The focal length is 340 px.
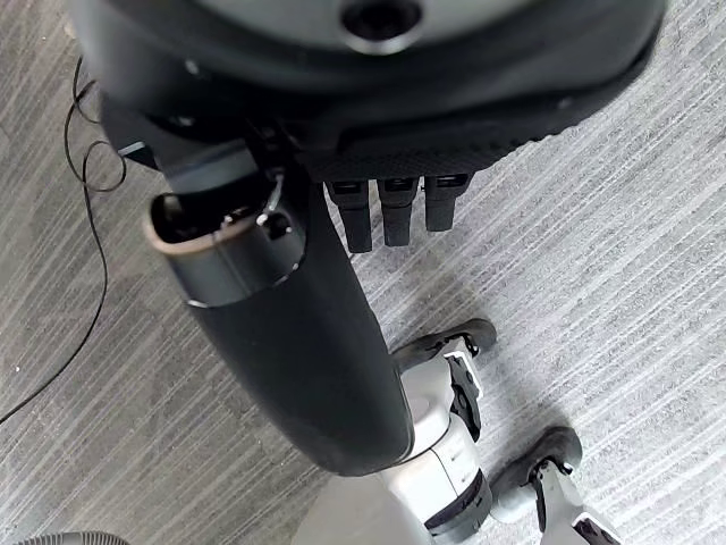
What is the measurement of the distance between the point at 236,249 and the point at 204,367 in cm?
71.8

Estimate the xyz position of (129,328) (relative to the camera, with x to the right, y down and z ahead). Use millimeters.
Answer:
(-497, 98, 735)

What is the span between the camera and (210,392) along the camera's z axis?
70.4 cm

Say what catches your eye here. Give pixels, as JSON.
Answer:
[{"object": "floor", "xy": [635, 227]}]

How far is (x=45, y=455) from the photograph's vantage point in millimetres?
864

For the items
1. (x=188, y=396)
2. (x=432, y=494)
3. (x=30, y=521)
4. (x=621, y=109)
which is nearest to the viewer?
(x=432, y=494)

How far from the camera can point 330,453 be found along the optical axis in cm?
10.1

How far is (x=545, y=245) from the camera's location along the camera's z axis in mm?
547

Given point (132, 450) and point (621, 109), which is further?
point (132, 450)

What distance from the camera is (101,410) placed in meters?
0.791

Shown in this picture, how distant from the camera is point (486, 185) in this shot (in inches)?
21.68

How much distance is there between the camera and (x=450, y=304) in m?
0.583

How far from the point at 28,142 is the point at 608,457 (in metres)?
1.267

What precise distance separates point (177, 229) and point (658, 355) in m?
0.686

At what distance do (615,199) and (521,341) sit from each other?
259mm

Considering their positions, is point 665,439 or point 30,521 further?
point 30,521

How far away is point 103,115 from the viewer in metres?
0.061

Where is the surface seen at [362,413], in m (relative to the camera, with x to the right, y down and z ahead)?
(0.000, 0.038, 0.100)
